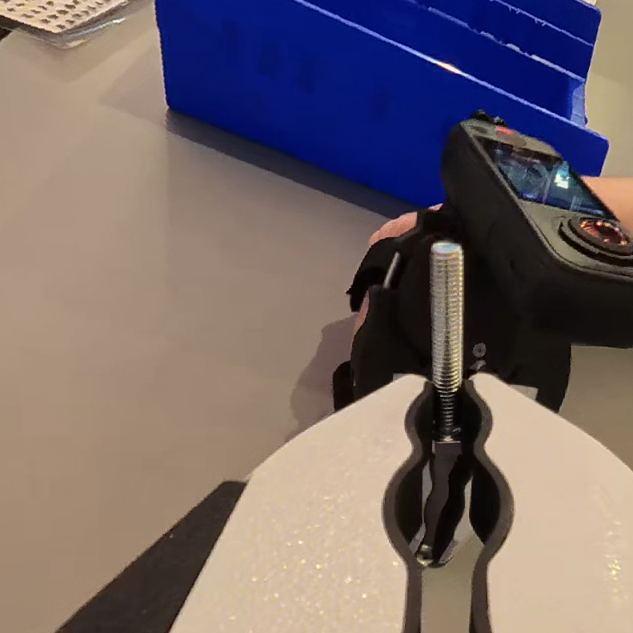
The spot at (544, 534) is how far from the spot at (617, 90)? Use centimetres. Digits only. 75
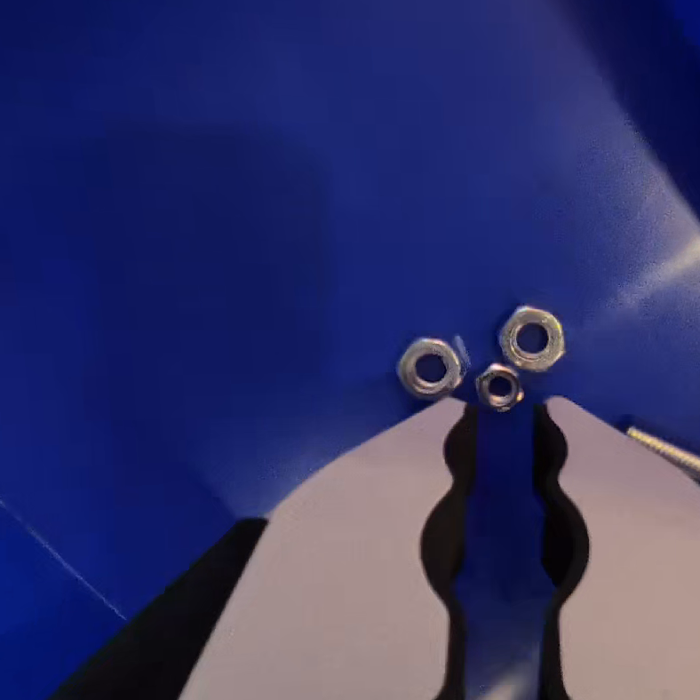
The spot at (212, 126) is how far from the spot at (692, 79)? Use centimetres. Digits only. 10
